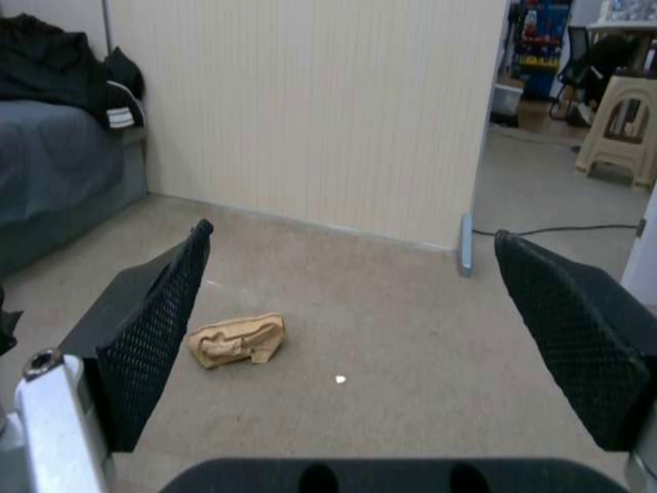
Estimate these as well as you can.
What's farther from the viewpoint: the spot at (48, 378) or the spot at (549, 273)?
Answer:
That's the spot at (549, 273).
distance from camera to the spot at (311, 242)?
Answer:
It's 111.3 centimetres away.
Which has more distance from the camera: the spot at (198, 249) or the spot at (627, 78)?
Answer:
Farther: the spot at (627, 78)
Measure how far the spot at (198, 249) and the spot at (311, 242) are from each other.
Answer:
Estimated: 99.6 centimetres.
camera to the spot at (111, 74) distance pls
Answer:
Roughly 113.5 centimetres.
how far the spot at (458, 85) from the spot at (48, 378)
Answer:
roughly 110.9 centimetres
